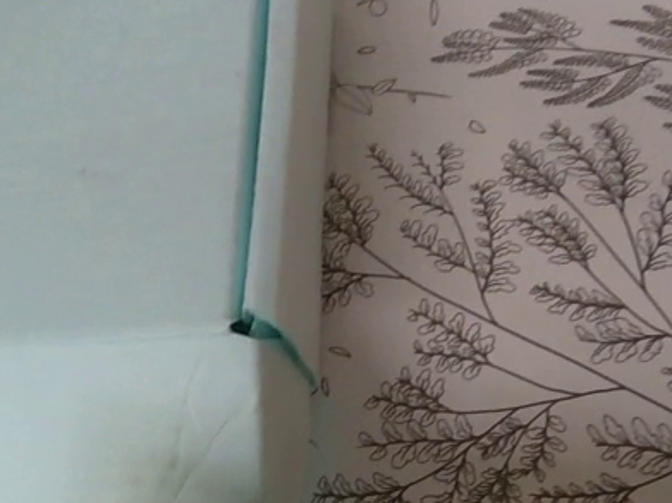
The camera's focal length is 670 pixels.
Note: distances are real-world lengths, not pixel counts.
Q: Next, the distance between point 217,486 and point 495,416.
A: About 5.6 centimetres, straight-line.
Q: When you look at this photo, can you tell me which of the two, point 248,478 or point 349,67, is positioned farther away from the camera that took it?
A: point 349,67
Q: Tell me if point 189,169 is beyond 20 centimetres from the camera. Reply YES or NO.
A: NO
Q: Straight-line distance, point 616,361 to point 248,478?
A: The distance is about 7.4 centimetres.
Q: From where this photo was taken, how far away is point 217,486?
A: Around 10.4 centimetres.
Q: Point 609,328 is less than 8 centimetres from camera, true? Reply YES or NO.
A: NO
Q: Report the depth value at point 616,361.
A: 12.9 centimetres or so.
